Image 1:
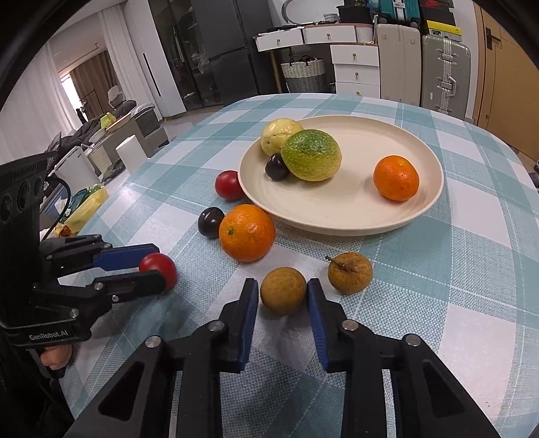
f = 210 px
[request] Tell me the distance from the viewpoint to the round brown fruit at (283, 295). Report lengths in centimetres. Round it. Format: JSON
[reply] {"answer_cm": 11}
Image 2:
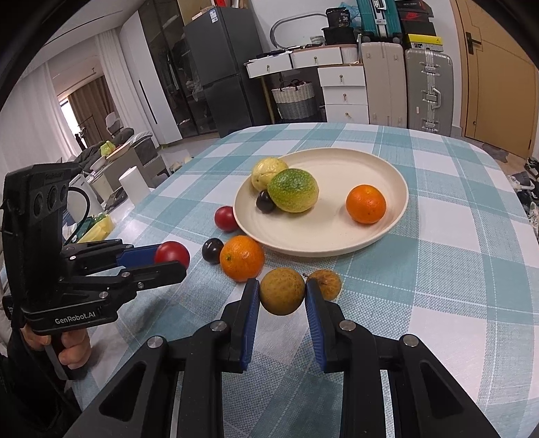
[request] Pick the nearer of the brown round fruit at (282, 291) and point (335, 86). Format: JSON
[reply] {"answer": "brown round fruit at (282, 291)"}
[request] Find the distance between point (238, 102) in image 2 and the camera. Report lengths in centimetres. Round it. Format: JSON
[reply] {"answer_cm": 179}
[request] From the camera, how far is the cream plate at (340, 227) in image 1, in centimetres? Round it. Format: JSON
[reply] {"answer_cm": 12}
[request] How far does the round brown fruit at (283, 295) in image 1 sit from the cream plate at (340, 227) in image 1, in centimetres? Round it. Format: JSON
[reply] {"answer_cm": 5}
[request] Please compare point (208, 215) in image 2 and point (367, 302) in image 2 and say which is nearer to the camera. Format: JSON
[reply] {"answer": "point (367, 302) in image 2"}
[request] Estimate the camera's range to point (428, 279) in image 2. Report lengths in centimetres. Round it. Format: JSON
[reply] {"answer_cm": 14}
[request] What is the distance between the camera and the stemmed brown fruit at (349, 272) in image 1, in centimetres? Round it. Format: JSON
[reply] {"answer_cm": 11}
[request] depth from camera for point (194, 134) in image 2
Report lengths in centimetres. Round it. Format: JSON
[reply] {"answer_cm": 254}
